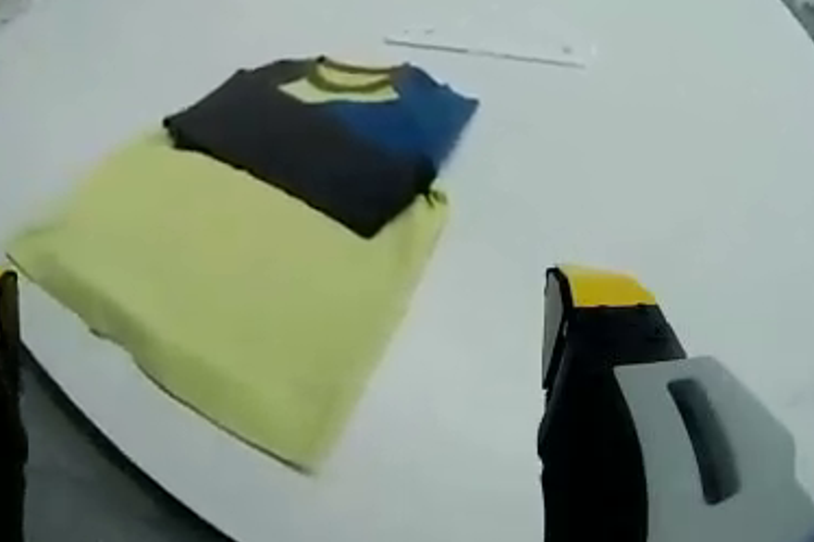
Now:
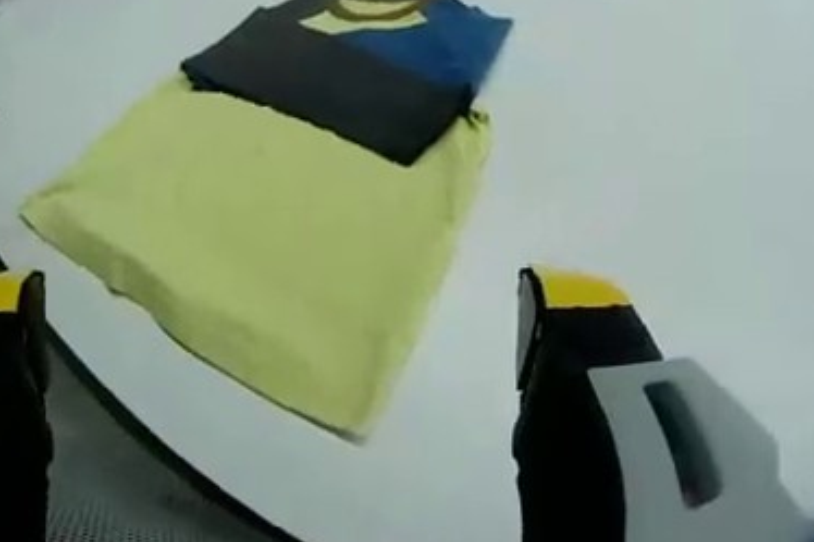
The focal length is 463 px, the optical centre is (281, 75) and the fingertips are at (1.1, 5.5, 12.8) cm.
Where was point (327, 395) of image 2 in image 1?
[286, 434]
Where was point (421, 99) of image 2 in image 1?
[385, 174]
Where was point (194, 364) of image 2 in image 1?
[169, 402]
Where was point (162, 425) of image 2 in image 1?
[132, 448]
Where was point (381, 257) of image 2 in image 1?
[339, 319]
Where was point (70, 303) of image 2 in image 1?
[53, 342]
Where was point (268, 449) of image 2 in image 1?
[233, 477]
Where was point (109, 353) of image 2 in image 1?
[89, 386]
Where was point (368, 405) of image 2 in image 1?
[322, 445]
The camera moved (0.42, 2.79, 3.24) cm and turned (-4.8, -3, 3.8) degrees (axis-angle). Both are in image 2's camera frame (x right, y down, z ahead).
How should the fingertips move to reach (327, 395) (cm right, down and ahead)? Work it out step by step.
Match in image 1: (286, 434)
Lens distortion: too large to triangulate
Estimated depth ≈ 19.3 cm
Right of the camera ≈ 2.3 cm
Down from the camera ≈ 16.2 cm
From the fingertips = (right, down, depth) - fingertips = (2.3, 16.2, 19.3) - (1.1, 5.5, 12.8) = (1.2, 10.7, 6.5) cm
Between the fingers? no
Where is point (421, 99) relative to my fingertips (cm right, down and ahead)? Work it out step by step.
Match in image 1: (385, 174)
Lens distortion: too large to triangulate
Estimated depth ≈ 36.0 cm
Right of the camera ≈ 11.3 cm
Down from the camera ≈ 1.9 cm
From the fingertips = (right, down, depth) - fingertips = (11.3, 1.9, 36.0) - (1.1, 5.5, 12.8) = (10.2, -3.6, 23.2) cm
Between the fingers? no
